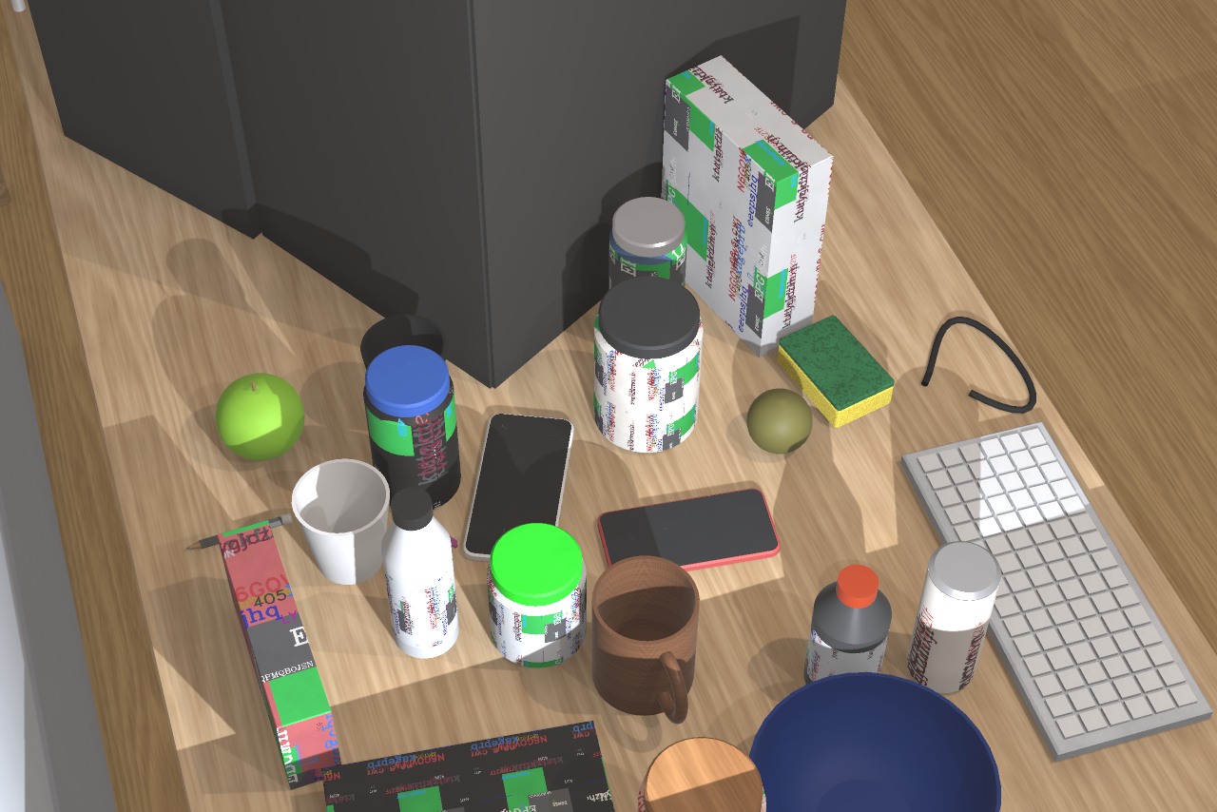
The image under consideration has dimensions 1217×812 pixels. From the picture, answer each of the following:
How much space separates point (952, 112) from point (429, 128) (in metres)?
1.716

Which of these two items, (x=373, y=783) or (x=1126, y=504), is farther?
(x=1126, y=504)

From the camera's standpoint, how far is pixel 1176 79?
3.112m

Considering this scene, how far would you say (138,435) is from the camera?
165.1 cm

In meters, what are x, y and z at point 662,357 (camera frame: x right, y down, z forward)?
(0.043, -0.039, 1.550)

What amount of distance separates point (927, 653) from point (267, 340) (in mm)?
655

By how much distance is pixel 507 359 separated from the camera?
167.8 cm

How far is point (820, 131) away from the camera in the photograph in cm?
191.0

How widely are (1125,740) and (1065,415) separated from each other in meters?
1.239

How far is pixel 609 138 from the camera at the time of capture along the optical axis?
162.0cm

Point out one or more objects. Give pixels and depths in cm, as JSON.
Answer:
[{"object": "cup", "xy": [343, 510], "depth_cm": 156.4}, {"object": "box", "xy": [280, 653], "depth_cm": 140.4}]

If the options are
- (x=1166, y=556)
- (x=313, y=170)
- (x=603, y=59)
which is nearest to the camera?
(x=603, y=59)

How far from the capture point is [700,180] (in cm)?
166.2

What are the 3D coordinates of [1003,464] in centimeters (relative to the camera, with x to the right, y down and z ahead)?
(33.1, 4.9, 161.5)

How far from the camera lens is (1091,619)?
1.515m

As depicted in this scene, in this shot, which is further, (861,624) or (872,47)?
(872,47)

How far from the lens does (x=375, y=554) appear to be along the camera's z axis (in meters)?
1.532

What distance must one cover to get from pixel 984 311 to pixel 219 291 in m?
0.698
